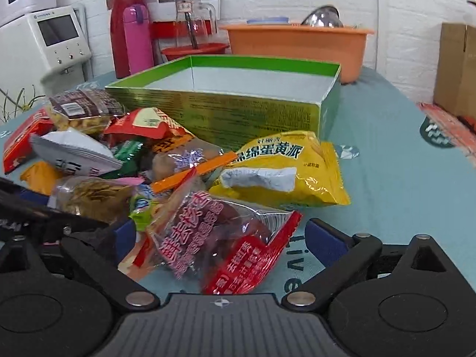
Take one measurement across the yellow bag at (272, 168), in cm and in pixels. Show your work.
Real size ≈ 8.5 cm
Opposite edges: (221, 170), (340, 167)
Size in the image = √((340 − 221)² + (170 − 167)²) = 119 px
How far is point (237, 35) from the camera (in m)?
0.512
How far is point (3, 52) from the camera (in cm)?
68.0
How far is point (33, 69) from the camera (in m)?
0.681
